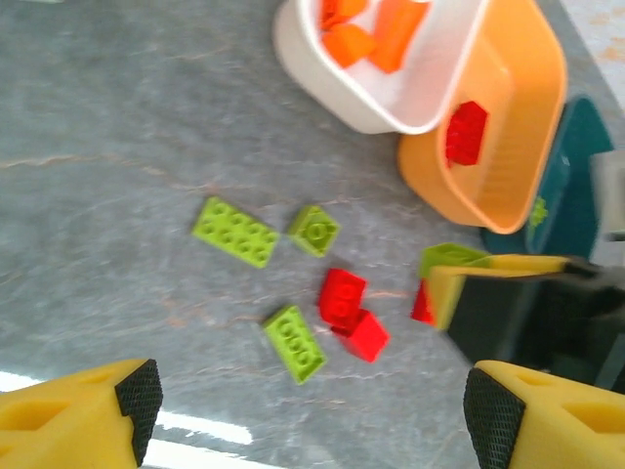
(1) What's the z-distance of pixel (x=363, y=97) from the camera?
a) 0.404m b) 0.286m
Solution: b) 0.286m
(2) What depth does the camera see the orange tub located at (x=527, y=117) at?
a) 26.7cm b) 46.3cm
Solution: b) 46.3cm
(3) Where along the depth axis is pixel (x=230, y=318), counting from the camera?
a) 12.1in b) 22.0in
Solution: a) 12.1in
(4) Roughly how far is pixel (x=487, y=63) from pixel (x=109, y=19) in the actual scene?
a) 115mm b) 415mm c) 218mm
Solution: b) 415mm
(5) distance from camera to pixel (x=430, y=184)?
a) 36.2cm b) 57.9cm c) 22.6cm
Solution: a) 36.2cm
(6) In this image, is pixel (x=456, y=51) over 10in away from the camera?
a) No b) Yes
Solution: b) Yes
